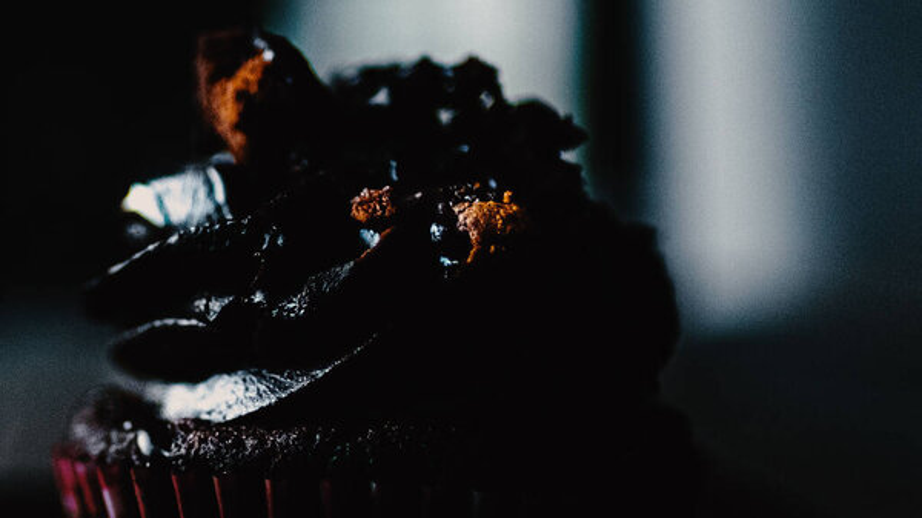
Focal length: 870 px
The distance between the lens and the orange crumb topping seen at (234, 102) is 99 millimetres.
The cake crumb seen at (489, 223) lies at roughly 87 millimetres from the camera.
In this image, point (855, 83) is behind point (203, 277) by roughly 39 millimetres.
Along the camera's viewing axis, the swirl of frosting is 87 millimetres out.
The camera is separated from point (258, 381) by 92 millimetres.
